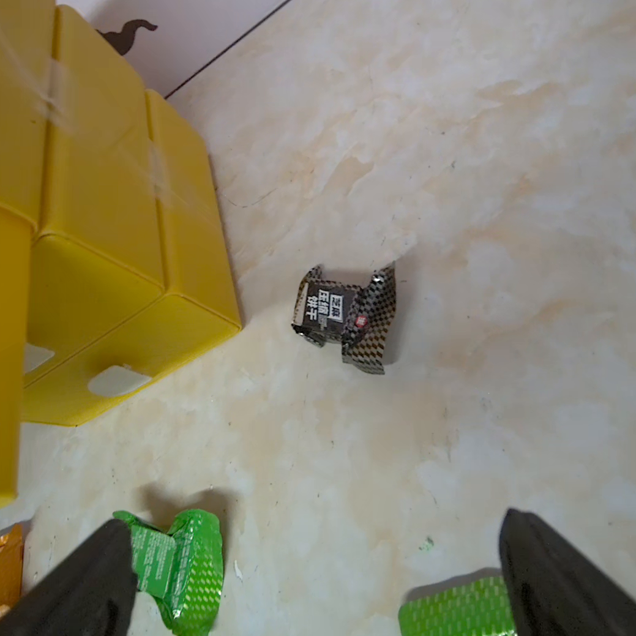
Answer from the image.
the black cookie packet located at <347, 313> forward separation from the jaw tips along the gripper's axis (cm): 16
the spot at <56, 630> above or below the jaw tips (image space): below
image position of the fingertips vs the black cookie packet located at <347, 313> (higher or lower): lower
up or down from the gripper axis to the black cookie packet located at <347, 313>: down
